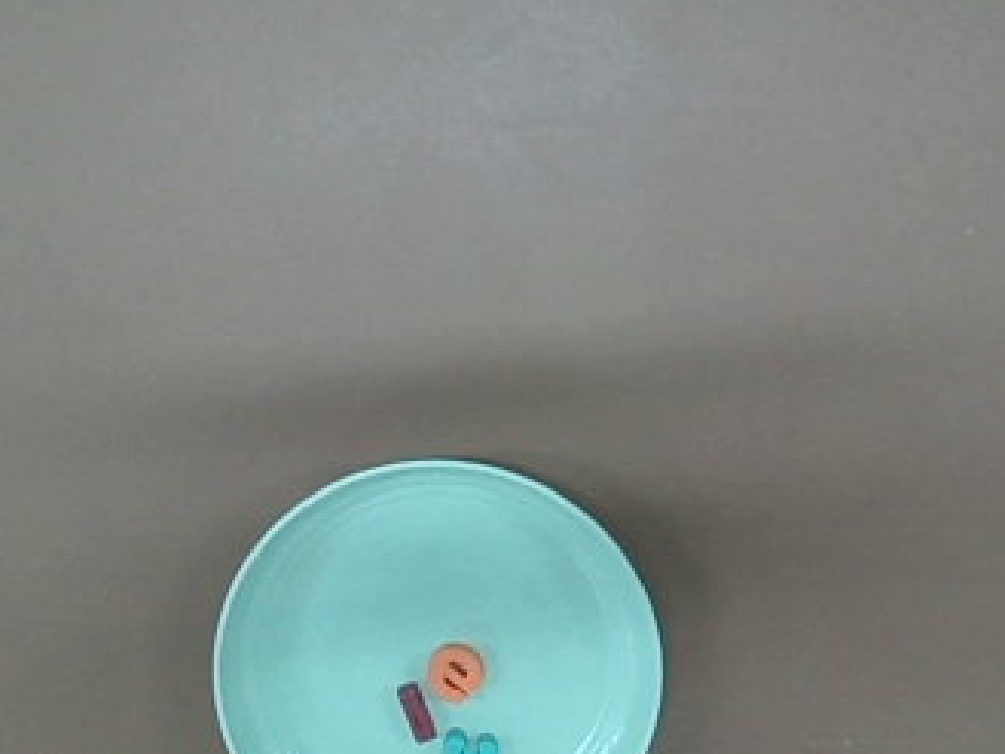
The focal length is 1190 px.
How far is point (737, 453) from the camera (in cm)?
53.7
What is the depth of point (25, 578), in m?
0.538
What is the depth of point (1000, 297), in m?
0.530
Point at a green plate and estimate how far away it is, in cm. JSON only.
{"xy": [404, 563], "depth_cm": 53.6}
